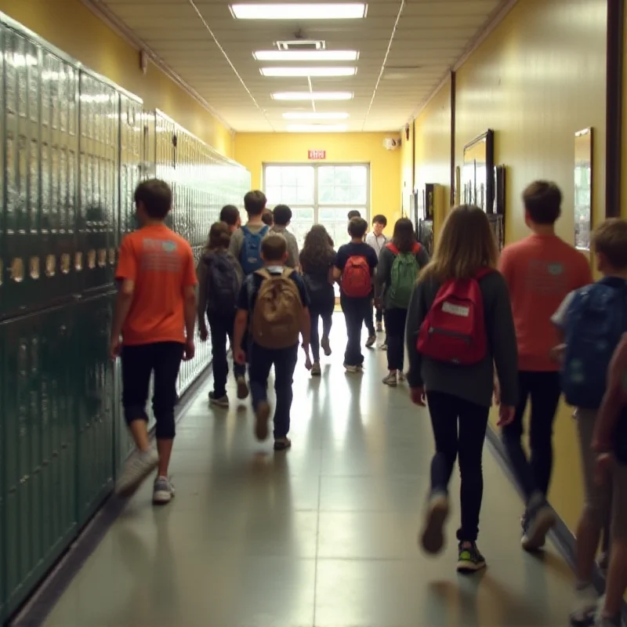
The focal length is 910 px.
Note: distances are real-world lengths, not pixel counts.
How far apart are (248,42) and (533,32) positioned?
3384 millimetres

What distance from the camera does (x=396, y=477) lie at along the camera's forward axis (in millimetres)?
5219

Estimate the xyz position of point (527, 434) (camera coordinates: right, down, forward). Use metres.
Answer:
(1.20, 0.68, 5.10)

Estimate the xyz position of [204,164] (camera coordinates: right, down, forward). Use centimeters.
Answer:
(-106, -145, 885)

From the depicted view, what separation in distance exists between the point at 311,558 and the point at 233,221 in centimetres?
428

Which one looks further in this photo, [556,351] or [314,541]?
[314,541]

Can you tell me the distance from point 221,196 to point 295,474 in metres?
5.54

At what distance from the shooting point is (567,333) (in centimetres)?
307

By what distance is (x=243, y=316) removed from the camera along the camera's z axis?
18.3ft

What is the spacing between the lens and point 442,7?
6.76 metres

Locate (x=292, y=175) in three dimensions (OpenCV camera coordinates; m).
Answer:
(-0.41, -2.72, 17.86)

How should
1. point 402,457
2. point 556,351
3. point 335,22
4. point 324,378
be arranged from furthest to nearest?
point 324,378, point 335,22, point 402,457, point 556,351

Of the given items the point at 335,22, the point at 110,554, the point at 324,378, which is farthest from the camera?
the point at 324,378

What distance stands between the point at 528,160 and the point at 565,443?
1.98 meters

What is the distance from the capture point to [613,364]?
105 inches

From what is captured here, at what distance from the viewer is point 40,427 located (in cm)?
350

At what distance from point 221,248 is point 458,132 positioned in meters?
3.39

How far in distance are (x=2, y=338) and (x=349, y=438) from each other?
346 cm

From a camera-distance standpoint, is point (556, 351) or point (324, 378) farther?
point (324, 378)

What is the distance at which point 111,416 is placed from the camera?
475 centimetres

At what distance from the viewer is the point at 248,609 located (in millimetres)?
3379

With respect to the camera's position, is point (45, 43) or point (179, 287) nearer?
point (45, 43)

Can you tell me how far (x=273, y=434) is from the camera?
19.3 ft
